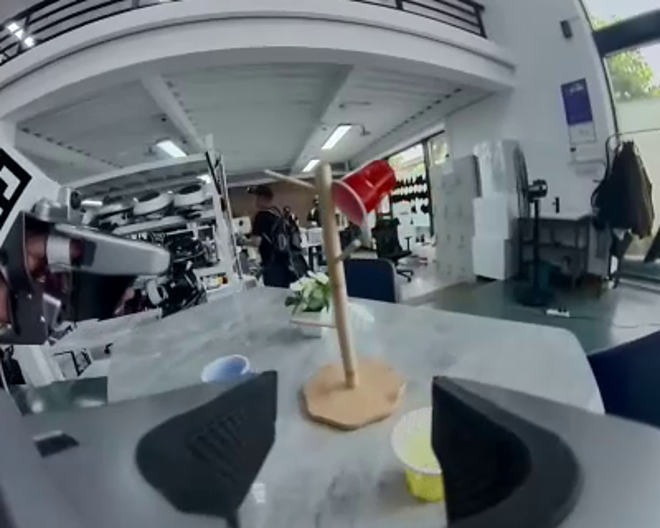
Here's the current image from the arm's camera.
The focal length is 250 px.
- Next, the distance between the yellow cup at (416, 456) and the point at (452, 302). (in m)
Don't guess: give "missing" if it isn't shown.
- 2.60 m
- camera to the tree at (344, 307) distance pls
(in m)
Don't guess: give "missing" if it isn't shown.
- 0.34 m
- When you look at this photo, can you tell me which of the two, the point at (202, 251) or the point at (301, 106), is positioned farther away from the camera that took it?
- the point at (301, 106)
